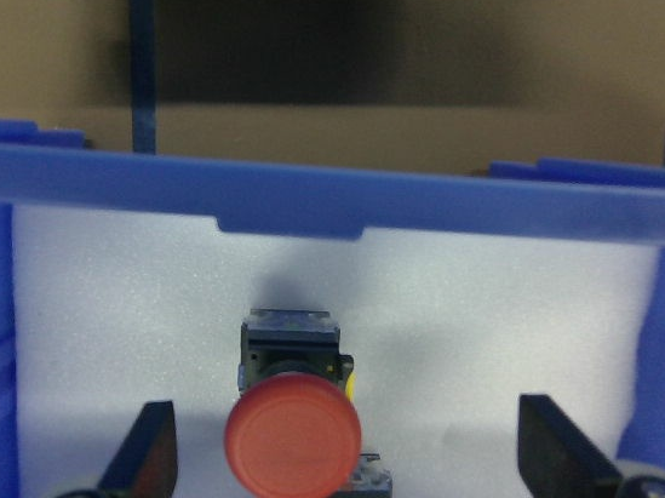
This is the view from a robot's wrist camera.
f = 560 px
The fingertips would come level with the red button seen at column 292, row 438 after a forward move of 0.9 centimeters.
Lining up the fingers on the red button seen at column 292, row 438 means moving them 1.5 centimeters left and 1.3 centimeters down.
